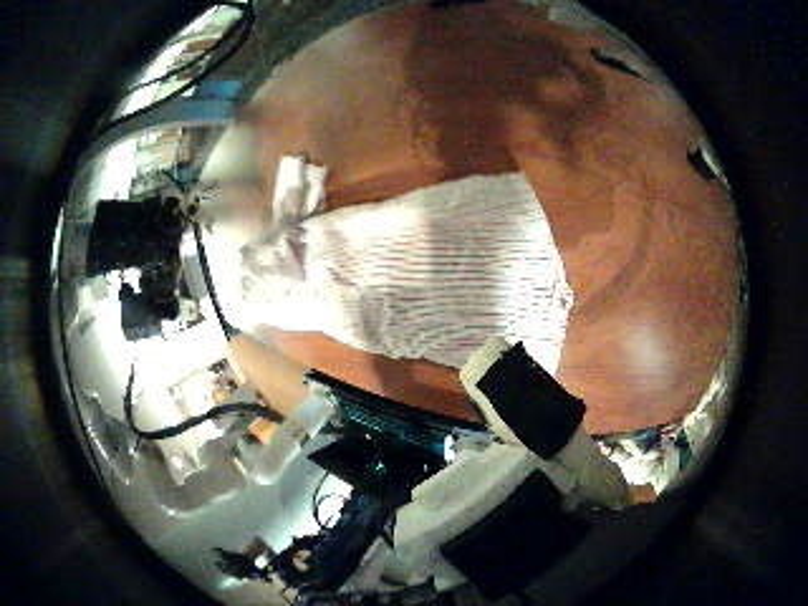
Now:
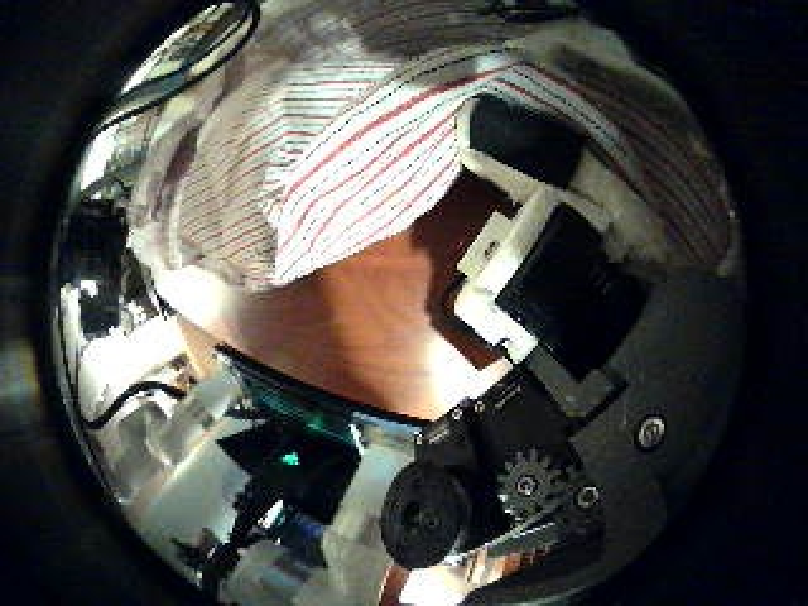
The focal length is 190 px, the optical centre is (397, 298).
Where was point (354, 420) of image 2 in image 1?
[453, 432]
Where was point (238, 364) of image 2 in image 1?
[338, 392]
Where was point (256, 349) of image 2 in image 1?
[403, 395]
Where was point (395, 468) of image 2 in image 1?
[482, 465]
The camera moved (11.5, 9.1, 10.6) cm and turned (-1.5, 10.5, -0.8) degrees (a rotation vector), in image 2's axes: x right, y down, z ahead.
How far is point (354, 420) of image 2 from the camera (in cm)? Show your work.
Same point in image 1: (453, 432)
Lens distortion: too large to triangulate
Depth ≈ 26.3 cm
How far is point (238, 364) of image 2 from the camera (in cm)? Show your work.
Same point in image 1: (338, 392)
Lens distortion: too large to triangulate
Depth ≈ 34.6 cm
